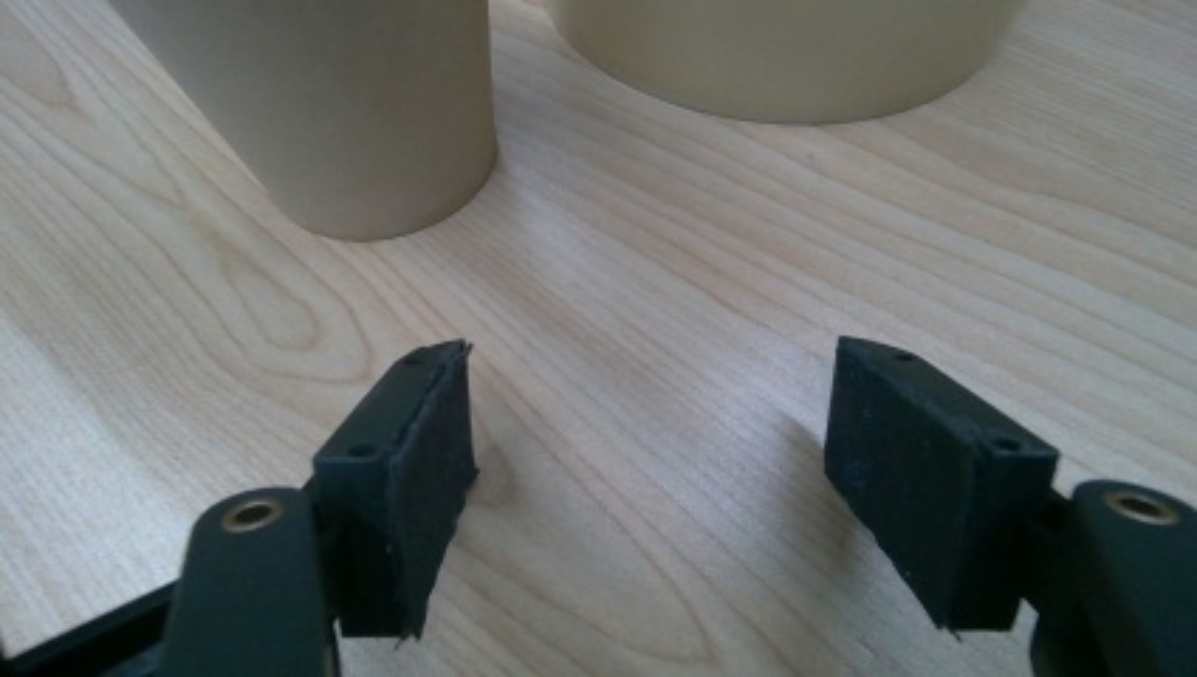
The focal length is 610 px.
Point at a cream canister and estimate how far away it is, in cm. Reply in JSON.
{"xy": [789, 55], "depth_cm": 13.3}
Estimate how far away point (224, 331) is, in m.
0.120
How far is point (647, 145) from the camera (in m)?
0.146
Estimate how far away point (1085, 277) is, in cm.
12.6
